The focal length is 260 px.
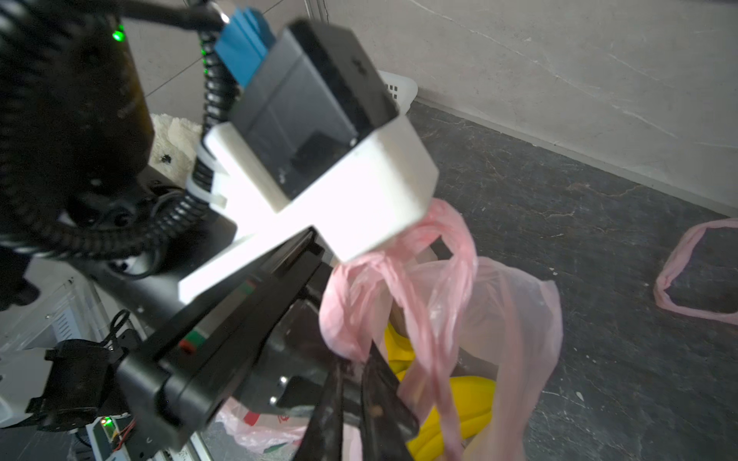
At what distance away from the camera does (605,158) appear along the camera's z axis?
444 mm

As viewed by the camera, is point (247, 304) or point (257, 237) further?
point (247, 304)

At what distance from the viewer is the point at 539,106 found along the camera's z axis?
472mm

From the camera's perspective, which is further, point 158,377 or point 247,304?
point 247,304

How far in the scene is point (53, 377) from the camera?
0.294m

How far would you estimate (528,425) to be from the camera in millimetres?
305

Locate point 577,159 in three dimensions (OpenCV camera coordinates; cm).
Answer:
(39.0, -11.7, 45.3)

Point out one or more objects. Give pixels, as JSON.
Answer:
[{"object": "yellow banana", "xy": [460, 402]}]

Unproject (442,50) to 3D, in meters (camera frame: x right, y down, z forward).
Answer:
(0.176, -0.340, 0.519)

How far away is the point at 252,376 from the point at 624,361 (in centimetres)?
43.7

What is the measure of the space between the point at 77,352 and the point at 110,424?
0.467 ft

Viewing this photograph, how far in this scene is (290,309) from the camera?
0.333ft

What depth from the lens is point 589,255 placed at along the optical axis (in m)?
0.378

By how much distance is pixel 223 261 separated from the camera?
0.077 m

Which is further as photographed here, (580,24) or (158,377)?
(580,24)

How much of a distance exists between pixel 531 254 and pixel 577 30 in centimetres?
30.8

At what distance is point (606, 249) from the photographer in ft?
1.234

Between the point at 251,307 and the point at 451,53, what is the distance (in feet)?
1.947
